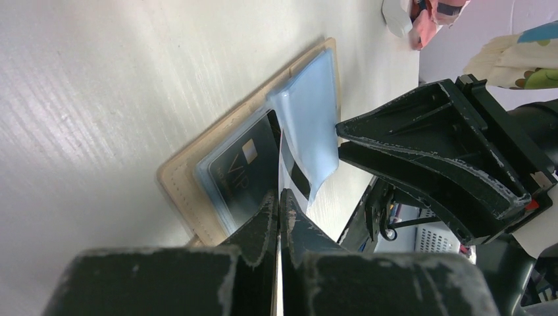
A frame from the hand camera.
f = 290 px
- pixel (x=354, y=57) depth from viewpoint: 10.4 in
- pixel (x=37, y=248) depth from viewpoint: 3.3 in
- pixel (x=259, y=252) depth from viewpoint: 2.8 in
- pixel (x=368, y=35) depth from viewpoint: 11.4 in
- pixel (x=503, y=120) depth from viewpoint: 7.0 in
